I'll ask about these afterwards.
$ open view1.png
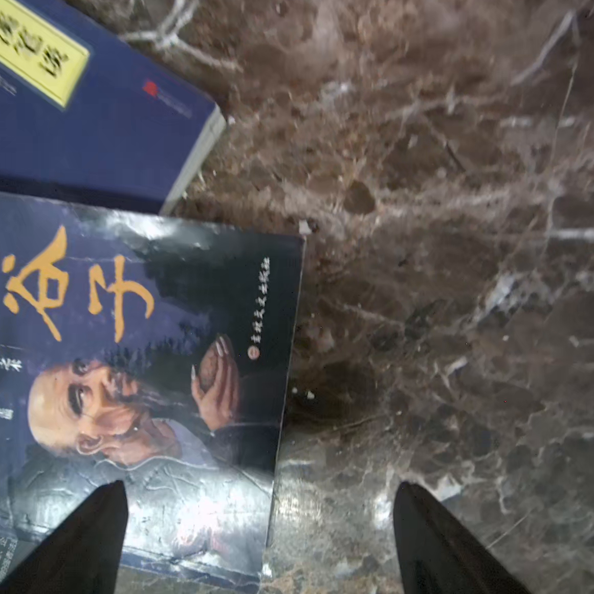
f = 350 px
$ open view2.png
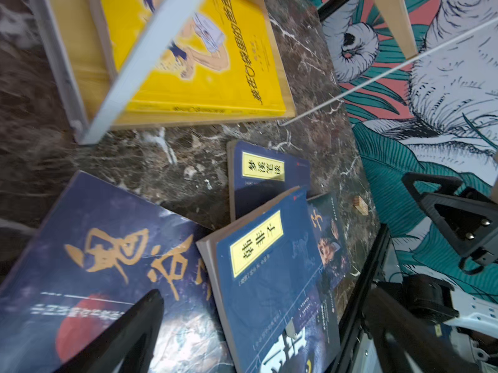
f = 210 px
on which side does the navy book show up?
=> left
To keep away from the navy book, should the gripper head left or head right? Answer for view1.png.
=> right
